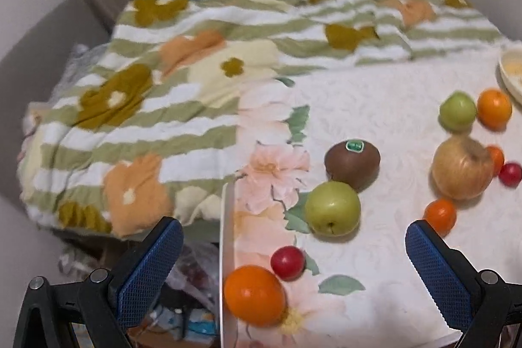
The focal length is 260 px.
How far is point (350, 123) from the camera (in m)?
0.347
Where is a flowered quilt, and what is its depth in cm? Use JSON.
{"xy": [184, 101], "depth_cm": 70.3}
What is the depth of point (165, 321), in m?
0.605
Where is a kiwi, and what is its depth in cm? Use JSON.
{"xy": [353, 161], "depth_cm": 26.7}
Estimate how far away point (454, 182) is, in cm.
23.0
